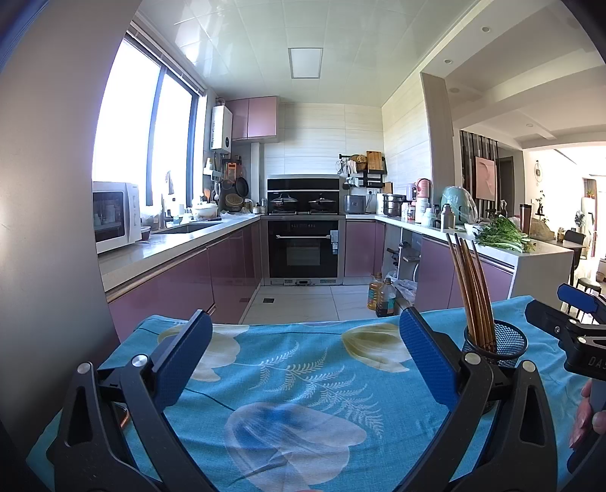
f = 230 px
Q1. Which is the more faraway one, the point at 352,275 or the point at 197,186? Reply in plain English.
A1. the point at 352,275

Q2. Determine whether the point at 218,126 or the point at 483,161 is closer to the camera. Reply in plain English.
A2. The nearer one is the point at 218,126.

Q3. Which is nearer in depth, the point at 358,165 or the point at 211,299? Reply in plain English.
A3. It looks like the point at 211,299 is nearer.

Q4. does the point at 281,277 sit further than 4 metres away from the lens
Reply YES or NO.
A4. NO

